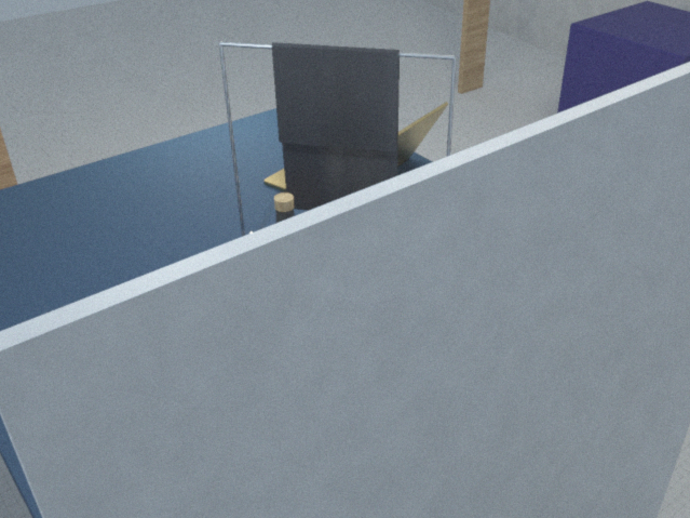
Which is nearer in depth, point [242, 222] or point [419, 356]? point [419, 356]
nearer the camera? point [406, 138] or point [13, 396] point [13, 396]
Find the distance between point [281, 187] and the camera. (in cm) 179
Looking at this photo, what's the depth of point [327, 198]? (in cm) 145
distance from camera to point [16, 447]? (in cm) 53
